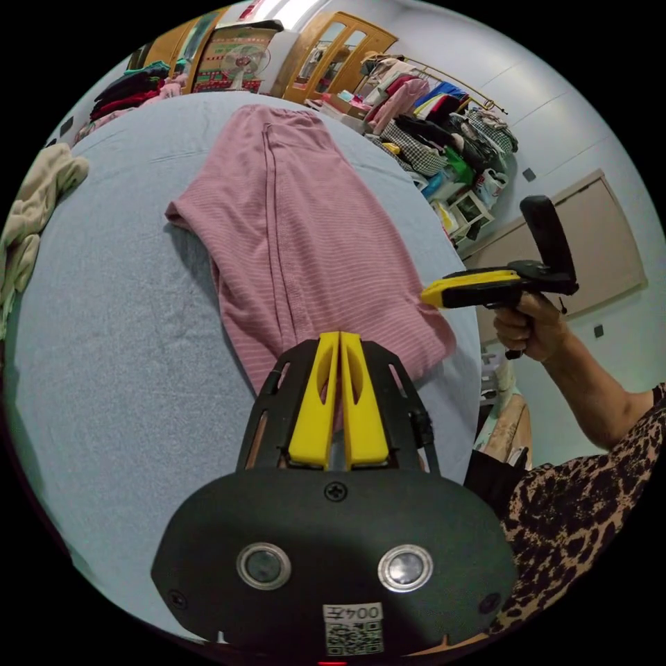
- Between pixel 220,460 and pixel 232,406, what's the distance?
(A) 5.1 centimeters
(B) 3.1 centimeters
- (A) 5.1 centimeters
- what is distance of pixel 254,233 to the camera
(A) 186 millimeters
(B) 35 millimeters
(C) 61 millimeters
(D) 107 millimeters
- (A) 186 millimeters
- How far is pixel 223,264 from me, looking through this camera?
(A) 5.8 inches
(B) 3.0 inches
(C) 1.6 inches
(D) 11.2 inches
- (A) 5.8 inches
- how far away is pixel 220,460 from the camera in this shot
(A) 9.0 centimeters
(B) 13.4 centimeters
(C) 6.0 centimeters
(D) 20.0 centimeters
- (B) 13.4 centimeters
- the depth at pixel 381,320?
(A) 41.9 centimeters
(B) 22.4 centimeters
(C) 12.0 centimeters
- (B) 22.4 centimeters
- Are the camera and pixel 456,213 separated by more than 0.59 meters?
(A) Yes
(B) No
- (A) Yes
